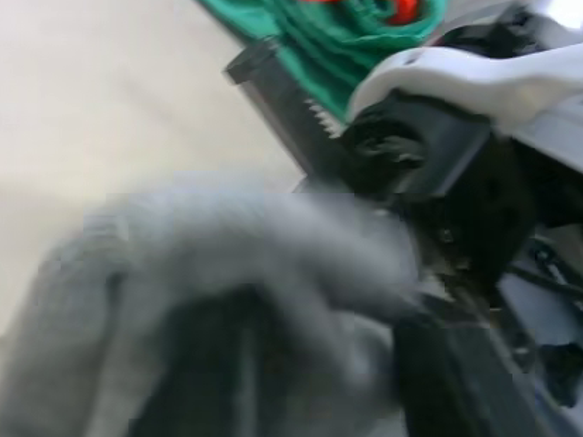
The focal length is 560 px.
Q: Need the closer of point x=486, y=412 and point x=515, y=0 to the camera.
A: Point x=486, y=412
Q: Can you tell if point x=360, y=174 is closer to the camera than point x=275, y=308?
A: No
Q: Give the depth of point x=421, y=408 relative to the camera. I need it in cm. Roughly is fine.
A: 8cm
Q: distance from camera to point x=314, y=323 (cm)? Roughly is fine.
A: 8cm
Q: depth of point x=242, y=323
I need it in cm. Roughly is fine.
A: 8cm
